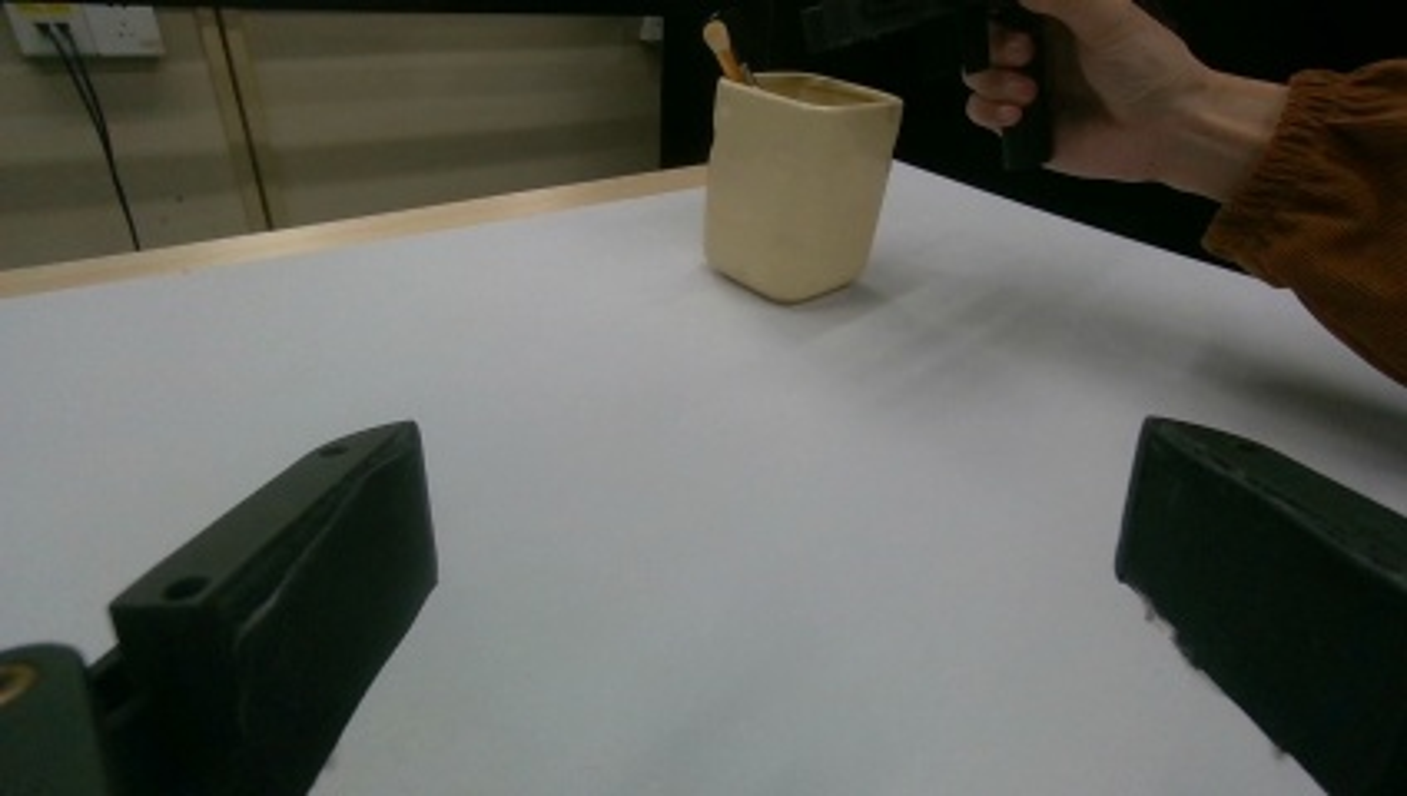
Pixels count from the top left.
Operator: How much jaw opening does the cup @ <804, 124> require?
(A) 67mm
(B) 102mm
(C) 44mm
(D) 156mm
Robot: (B) 102mm
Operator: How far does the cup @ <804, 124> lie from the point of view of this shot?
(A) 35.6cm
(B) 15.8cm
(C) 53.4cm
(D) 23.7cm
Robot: (A) 35.6cm
